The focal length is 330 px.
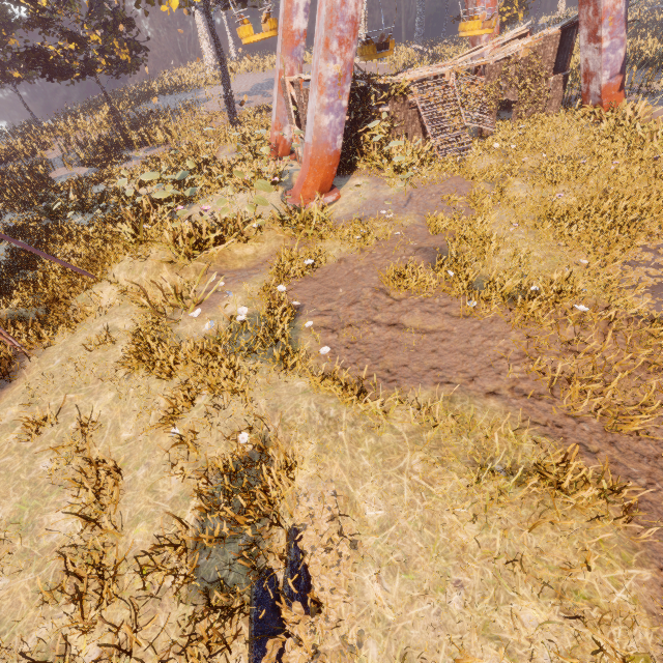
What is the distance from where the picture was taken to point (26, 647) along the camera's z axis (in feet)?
13.5

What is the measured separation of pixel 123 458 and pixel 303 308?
4720 mm

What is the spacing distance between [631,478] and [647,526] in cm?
74

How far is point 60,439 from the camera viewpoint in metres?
6.55

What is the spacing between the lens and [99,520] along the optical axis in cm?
521

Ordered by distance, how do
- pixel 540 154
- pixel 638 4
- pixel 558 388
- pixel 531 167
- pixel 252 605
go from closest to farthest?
pixel 252 605 → pixel 558 388 → pixel 531 167 → pixel 540 154 → pixel 638 4

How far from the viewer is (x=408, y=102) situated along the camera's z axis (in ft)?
51.0

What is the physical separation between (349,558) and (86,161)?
33.2m

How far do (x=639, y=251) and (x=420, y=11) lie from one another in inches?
2370

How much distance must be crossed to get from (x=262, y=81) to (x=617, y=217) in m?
43.6

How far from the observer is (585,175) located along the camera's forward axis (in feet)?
38.8

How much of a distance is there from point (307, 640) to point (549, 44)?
23721 millimetres

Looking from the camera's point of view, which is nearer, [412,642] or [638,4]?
[412,642]

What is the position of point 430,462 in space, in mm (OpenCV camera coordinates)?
(1344, 1780, 4504)

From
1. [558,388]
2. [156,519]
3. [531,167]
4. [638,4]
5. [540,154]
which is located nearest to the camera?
[156,519]

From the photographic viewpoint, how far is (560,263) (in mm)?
8227

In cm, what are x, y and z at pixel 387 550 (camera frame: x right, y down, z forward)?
(67, 261, 395)

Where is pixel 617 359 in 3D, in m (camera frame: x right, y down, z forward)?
(4.99, 0.50, 5.78)

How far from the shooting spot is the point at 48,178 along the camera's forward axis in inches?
918

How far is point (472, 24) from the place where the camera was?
15734mm

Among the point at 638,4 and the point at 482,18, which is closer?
the point at 482,18

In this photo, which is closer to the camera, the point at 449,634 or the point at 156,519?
the point at 449,634

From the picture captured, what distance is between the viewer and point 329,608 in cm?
374
